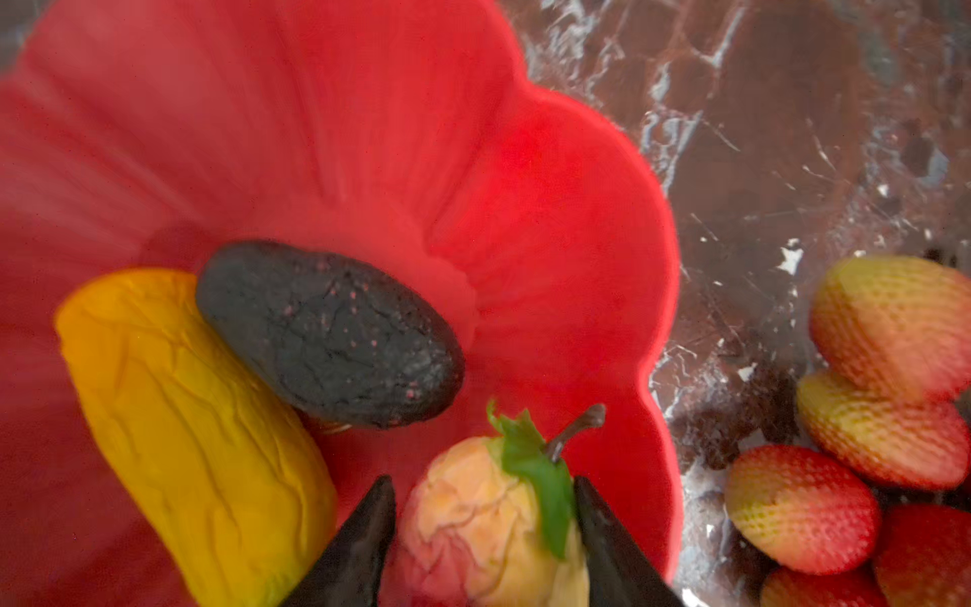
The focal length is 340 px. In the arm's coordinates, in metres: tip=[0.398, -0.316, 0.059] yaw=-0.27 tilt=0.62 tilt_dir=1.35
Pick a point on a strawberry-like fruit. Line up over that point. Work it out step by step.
Strawberry-like fruit: at (805, 509)
Spot straight below the gripper: (481, 499)
Gap right in the picture ≈ 0.100 m
Gap up in the picture ≈ -0.008 m
Picture right, in the arm's axes = (cos(yaw), sin(yaw)) = (cos(-0.27), sin(-0.27)) = (0.964, -0.267)
Picture up, in the arm's axes = (-sin(yaw), cos(yaw)) = (0.267, 0.964)
Move = gap right × picture right + gap up × picture up = 0.100 × (0.964, -0.267) + (-0.008) × (0.267, 0.964) = (0.094, -0.034) m
Target = tip + move = (0.398, -0.316) + (0.094, -0.034) = (0.492, -0.350) m
Length of the move = √(0.094² + (-0.034)²) = 0.100 m
Already lined up (within 0.02 m)? 0.100 ≥ 0.02, so no
